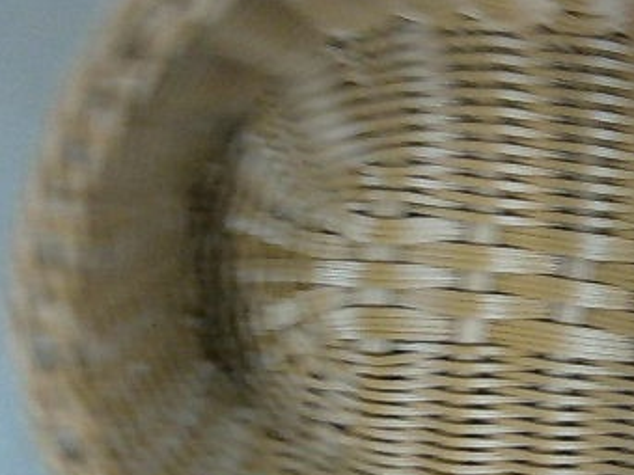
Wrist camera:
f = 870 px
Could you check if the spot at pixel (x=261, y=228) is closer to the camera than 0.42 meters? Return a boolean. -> true
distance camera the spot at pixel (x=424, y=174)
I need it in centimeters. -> Roughly 27.1 centimeters from the viewpoint.
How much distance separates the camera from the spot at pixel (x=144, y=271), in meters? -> Somewhere near 0.260 meters.
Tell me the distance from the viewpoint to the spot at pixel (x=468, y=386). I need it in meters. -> The spot at pixel (x=468, y=386) sits about 0.282 meters away.
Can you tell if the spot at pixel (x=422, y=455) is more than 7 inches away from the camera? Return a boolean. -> true
